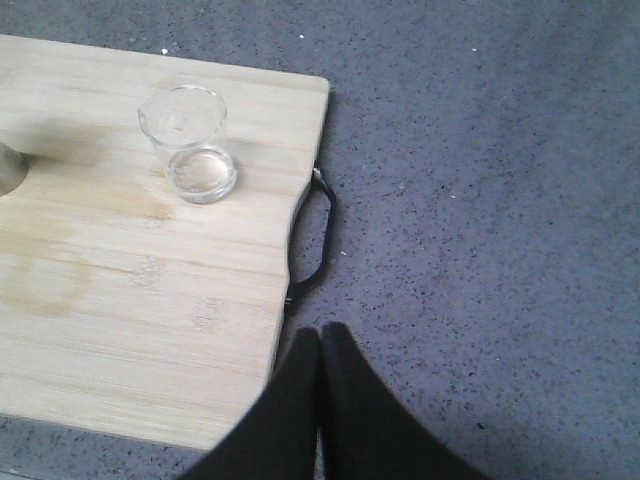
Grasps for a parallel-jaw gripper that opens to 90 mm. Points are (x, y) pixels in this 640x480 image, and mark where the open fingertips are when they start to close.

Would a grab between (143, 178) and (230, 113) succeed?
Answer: Yes

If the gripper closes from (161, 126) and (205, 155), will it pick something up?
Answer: No

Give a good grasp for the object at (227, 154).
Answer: [[133, 156], [245, 127]]

